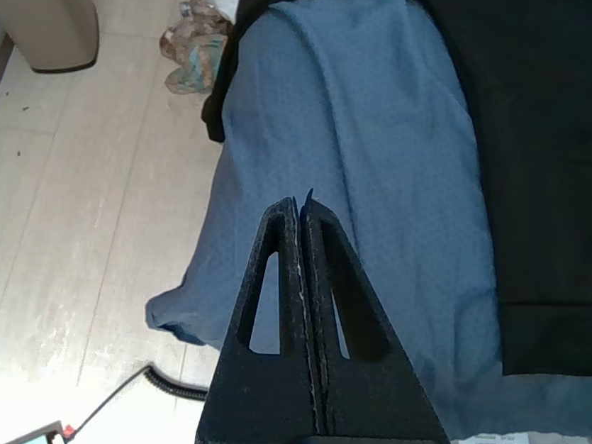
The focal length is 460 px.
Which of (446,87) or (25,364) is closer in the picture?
(446,87)

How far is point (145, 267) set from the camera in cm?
99.7

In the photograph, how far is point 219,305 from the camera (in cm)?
44.8

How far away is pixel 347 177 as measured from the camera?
42.7 cm

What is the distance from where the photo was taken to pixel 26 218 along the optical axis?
100.8 centimetres

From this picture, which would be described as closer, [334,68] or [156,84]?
[334,68]

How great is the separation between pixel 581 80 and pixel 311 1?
0.273 metres

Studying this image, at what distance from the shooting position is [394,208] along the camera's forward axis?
0.422 metres

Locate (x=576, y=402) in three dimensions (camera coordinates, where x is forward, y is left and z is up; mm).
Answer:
(449, -260, -169)

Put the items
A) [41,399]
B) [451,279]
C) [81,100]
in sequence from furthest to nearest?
[81,100] > [41,399] > [451,279]

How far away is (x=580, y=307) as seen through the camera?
15.78 inches

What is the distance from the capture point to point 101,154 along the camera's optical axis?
107.6cm

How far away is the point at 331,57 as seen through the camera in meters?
0.463

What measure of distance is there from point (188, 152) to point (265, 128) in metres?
0.689

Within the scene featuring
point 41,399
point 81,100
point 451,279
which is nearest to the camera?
point 451,279

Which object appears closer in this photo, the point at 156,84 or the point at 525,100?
the point at 525,100

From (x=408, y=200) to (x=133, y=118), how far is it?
0.890 m

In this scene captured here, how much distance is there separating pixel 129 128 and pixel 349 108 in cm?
81.5

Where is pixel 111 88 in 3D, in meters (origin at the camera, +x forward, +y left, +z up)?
(1.139, 0.470, 0.339)

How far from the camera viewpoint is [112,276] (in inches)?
38.74

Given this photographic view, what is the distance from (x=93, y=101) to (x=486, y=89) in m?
0.976

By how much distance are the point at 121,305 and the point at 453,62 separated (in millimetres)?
800

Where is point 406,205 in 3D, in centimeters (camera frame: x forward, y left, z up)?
(42.4, -9.7, 1.4)
